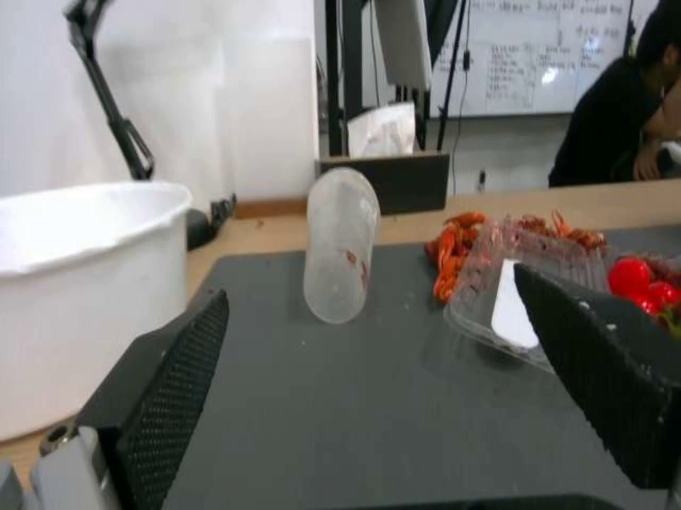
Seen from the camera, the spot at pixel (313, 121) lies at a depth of 24.8 inches.
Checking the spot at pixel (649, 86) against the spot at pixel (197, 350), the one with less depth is the spot at pixel (197, 350).
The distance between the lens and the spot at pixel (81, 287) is 8.4 inches.
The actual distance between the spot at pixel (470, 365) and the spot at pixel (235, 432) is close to 7.0 inches.
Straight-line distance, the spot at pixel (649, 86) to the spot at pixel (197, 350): 80.9 inches.
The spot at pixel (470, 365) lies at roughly 10.6 inches from the camera.
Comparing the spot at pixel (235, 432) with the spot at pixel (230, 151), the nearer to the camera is the spot at pixel (235, 432).
